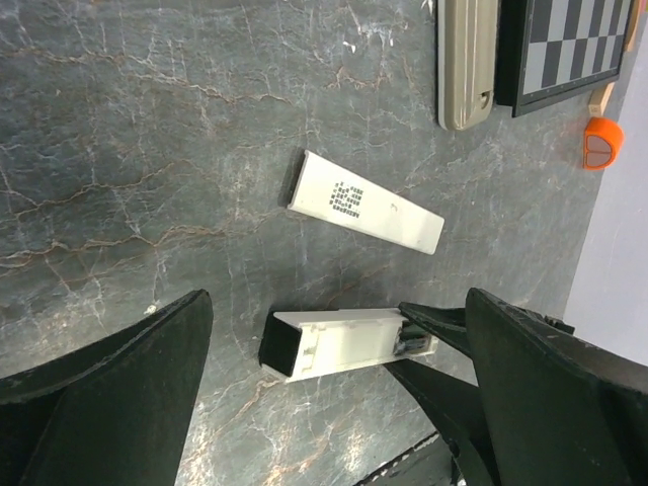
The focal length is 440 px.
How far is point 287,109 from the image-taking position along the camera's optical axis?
19.5cm

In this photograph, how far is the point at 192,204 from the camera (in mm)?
174

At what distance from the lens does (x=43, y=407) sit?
0.220 ft

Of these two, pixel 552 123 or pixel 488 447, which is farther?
pixel 552 123

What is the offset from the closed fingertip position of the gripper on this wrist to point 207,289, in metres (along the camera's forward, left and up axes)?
(0.039, 0.054, -0.001)

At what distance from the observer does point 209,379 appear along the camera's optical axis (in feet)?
0.662

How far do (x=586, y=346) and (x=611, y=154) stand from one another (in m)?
0.565

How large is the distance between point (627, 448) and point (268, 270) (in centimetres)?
16.6

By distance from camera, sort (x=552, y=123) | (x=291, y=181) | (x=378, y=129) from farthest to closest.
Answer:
(x=552, y=123) → (x=378, y=129) → (x=291, y=181)

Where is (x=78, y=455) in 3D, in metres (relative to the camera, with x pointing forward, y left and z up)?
(0.076, 0.042, -0.036)

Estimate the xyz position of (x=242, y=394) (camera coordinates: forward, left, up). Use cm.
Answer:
(21.9, 4.0, -7.5)

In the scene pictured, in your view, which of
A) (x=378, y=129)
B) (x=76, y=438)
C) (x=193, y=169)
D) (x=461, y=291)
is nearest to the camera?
(x=76, y=438)

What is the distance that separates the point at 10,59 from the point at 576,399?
0.160 metres

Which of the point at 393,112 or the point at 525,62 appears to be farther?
the point at 525,62

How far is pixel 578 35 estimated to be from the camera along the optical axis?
0.380 metres

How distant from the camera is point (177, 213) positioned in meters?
0.170

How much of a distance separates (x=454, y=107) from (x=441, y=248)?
11.1 centimetres

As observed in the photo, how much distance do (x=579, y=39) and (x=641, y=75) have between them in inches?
16.12

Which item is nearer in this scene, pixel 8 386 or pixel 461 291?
pixel 8 386

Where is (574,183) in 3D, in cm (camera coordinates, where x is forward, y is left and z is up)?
(57.2, -33.7, 8.0)

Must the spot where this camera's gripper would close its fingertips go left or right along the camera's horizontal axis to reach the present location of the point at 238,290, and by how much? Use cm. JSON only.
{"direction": "left", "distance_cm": 4.3}

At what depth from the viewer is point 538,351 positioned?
0.092 metres

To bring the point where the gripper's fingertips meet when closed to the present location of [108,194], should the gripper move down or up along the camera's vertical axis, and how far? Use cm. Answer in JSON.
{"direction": "up", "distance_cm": 3.5}

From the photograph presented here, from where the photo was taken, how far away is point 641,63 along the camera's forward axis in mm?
674

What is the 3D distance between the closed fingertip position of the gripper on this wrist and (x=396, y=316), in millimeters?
132

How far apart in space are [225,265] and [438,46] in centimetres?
18.4

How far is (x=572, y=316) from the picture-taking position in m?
0.740
